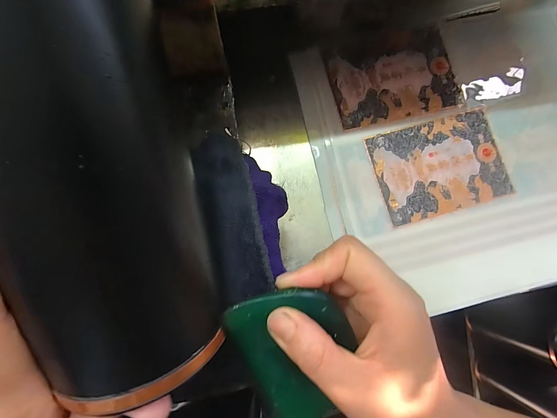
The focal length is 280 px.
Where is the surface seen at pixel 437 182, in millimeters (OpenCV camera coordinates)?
(163, -27, 291)

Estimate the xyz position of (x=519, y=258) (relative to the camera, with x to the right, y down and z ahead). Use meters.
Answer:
(0.235, 0.048, 0.277)

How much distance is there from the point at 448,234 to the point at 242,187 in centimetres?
22.3

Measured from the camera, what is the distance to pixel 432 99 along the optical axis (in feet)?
0.986

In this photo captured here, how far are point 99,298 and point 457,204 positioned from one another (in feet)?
1.015

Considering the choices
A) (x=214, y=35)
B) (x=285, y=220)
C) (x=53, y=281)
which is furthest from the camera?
(x=285, y=220)

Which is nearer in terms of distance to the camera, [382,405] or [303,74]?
[382,405]

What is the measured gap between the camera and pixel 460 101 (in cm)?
30.0

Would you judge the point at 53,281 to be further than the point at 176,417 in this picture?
No

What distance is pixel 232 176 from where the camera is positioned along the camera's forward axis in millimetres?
183

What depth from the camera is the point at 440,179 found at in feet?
0.956

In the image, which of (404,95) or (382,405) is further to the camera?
(404,95)

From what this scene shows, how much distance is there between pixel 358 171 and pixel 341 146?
0.031m

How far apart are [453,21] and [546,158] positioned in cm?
17.8

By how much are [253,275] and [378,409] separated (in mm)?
88

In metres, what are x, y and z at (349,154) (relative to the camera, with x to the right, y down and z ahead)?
(0.072, -0.056, 0.290)

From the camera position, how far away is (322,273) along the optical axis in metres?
0.148

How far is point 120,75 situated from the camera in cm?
10.2

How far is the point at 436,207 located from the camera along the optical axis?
287 mm

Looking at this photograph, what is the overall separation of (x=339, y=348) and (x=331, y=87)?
0.254 m

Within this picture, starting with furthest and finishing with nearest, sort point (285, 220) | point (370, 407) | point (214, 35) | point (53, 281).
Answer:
point (285, 220)
point (214, 35)
point (370, 407)
point (53, 281)

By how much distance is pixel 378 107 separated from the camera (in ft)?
0.972

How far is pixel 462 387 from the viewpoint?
1.928 feet
